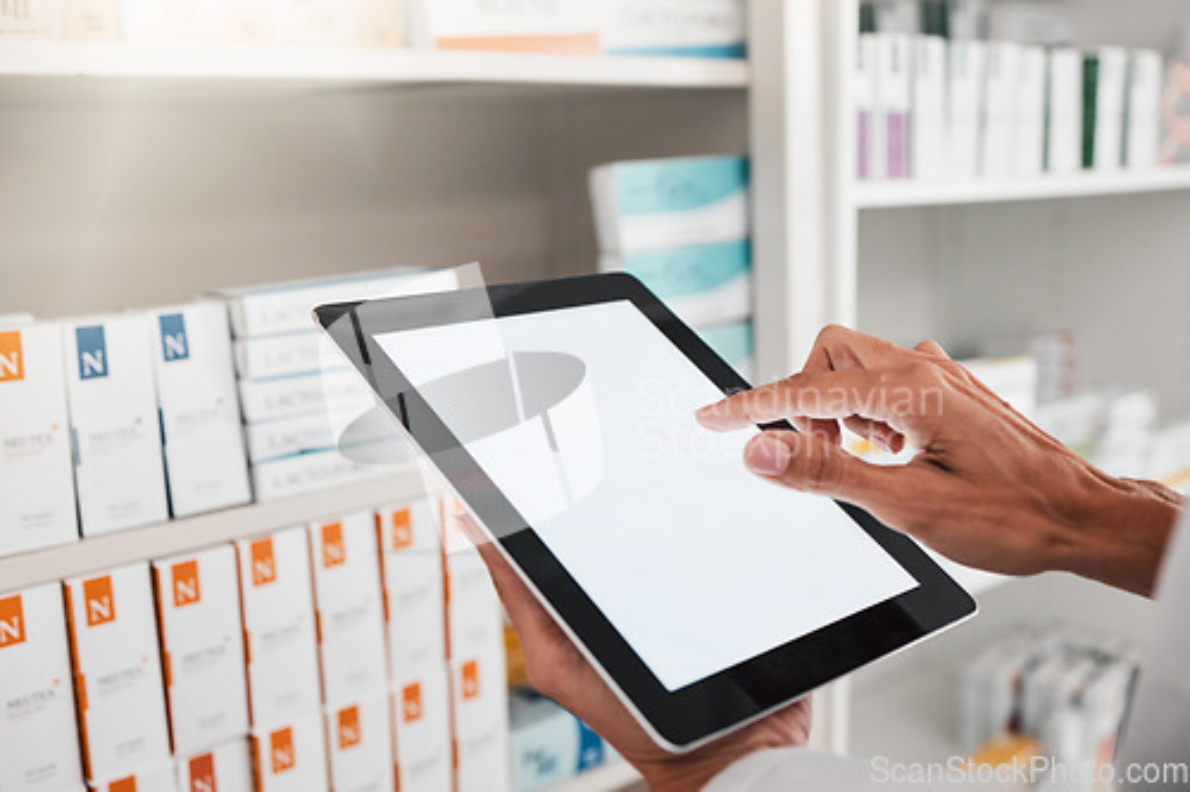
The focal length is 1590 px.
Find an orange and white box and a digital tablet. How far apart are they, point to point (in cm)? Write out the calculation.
Orange and white box: at (117, 671), depth ≈ 76.7 cm
Digital tablet: at (641, 498), depth ≈ 64.2 cm
Offset in the image plane ≈ 26.5 cm
Depth offset = 76.7 - 64.2 = 12.5 cm
Straight-line distance = sqrt(offset in the image plane^2 + depth offset^2) = sqrt(26.5^2 + 12.5^2) = 29.3 cm
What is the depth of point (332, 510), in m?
0.832
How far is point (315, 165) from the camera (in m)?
1.019
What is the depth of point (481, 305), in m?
0.667
